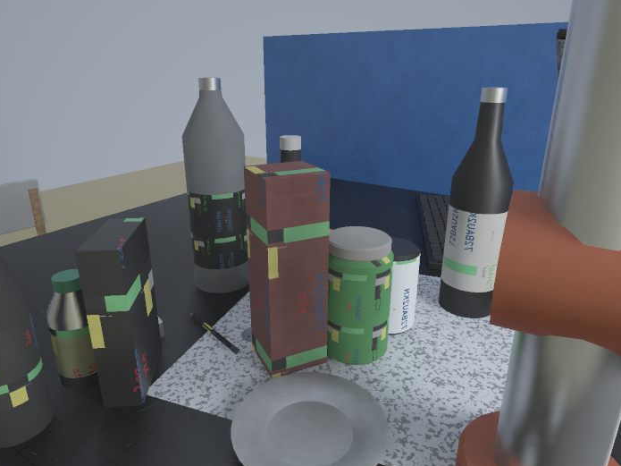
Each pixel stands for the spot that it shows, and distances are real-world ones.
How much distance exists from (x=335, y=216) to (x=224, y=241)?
425 millimetres

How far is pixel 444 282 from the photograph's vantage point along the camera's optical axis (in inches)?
24.51

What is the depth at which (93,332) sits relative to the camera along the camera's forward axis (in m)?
0.417

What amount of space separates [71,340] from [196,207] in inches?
9.71

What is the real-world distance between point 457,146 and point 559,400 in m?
0.947

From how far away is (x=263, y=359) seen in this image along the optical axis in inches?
19.99

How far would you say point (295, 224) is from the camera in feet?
1.441

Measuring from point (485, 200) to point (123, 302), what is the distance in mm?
429

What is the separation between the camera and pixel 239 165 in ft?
2.069

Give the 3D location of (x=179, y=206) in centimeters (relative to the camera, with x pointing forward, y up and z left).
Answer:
(109.7, 6.7, 32.7)

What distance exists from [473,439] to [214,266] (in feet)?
1.376

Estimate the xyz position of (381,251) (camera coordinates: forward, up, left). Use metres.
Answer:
(0.469, -0.020, -0.076)

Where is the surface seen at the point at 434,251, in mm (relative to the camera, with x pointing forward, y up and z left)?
(785, -33, -220)

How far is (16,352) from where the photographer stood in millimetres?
384

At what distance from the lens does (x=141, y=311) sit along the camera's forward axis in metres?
0.454

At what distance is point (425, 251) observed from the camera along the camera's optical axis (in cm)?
81.0

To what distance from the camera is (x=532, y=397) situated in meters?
0.299
